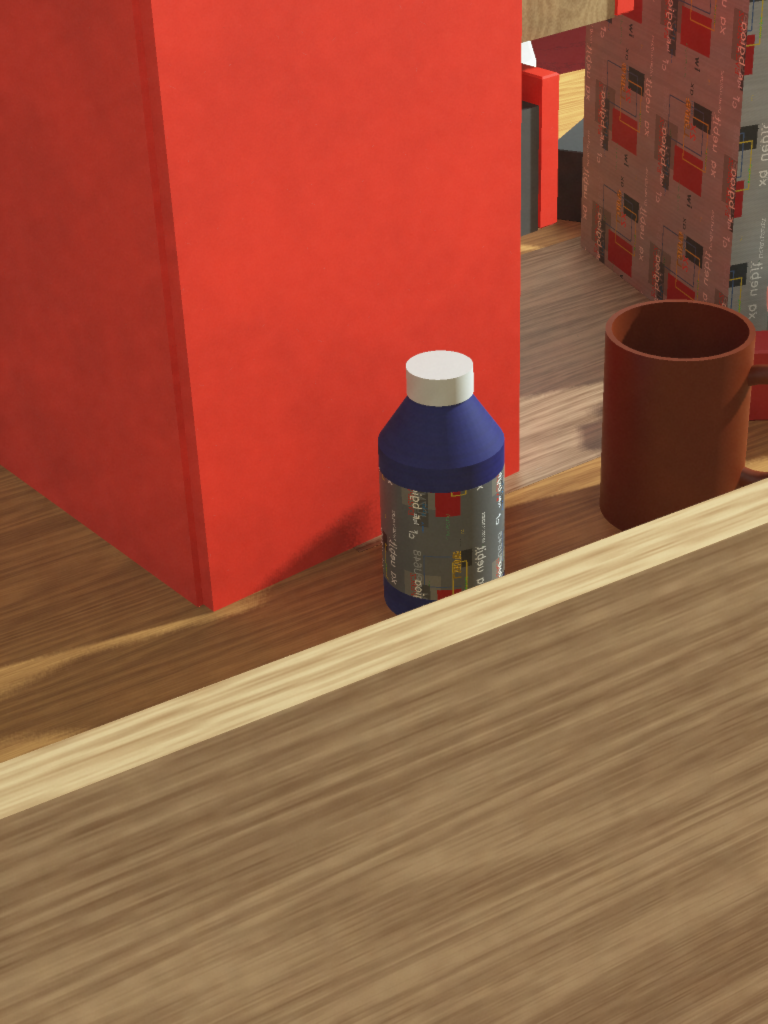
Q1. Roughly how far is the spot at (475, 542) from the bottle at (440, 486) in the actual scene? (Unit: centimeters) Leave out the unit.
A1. 3.6

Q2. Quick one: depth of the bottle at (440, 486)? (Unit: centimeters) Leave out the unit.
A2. 75.7

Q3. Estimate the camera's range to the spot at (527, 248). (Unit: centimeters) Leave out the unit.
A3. 119.6

